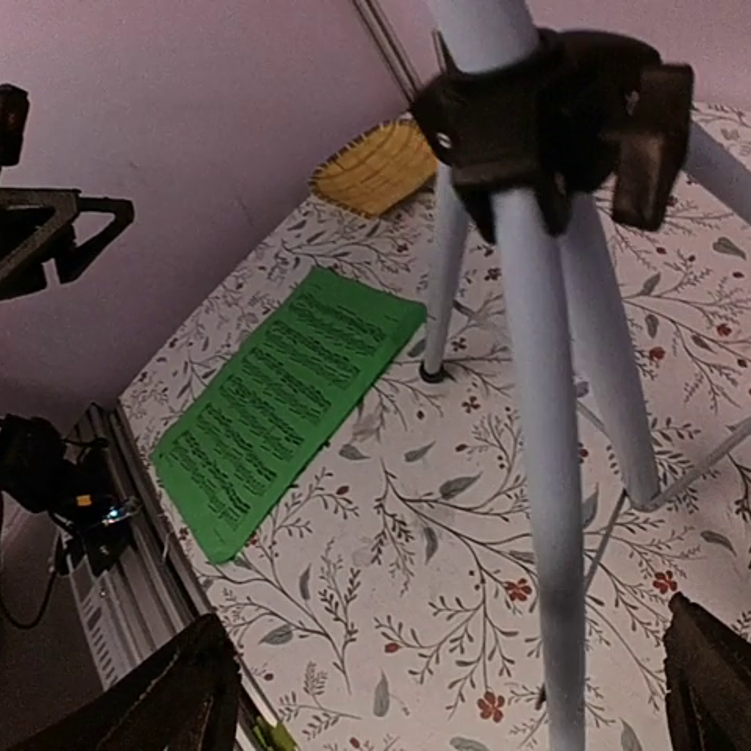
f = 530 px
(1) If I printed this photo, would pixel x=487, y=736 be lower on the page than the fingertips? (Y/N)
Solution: Y
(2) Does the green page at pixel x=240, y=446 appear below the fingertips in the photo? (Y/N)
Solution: N
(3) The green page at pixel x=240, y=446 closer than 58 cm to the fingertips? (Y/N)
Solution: Y
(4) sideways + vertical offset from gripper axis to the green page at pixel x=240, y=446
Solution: left 19.4 cm / down 18.3 cm
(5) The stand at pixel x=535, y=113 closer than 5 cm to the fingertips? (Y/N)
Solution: N
